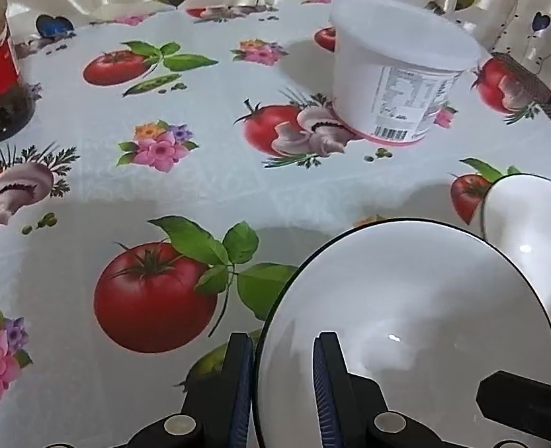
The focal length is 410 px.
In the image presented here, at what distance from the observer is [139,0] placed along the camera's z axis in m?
0.40

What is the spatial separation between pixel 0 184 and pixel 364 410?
0.29 m

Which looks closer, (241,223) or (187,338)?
(187,338)

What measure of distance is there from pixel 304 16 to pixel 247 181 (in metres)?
0.30

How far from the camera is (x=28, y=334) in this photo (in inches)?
7.41

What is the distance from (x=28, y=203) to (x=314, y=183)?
199 millimetres

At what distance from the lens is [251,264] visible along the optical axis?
0.23 meters

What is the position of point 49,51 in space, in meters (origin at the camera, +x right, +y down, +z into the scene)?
(-0.248, -0.192, 0.371)

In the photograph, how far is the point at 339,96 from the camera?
31.1 cm

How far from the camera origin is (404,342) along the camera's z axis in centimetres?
16.3

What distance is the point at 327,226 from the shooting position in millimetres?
254

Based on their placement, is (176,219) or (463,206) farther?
(463,206)

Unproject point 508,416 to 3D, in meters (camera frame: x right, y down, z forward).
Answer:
(0.085, 0.069, 0.118)

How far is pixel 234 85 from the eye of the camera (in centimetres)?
34.3

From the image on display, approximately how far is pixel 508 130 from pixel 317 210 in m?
0.23

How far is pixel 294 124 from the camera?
0.32 metres

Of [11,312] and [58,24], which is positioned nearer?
[11,312]

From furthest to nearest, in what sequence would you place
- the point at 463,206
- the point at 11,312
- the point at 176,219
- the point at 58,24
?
the point at 58,24 → the point at 463,206 → the point at 176,219 → the point at 11,312

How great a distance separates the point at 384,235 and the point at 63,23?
43.8 centimetres

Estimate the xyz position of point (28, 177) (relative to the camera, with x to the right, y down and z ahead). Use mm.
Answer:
(-180, -36, 256)

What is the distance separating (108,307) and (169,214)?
71mm

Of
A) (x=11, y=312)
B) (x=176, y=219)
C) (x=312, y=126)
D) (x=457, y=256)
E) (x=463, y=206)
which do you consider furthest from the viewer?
(x=312, y=126)

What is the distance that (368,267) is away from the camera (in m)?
0.15
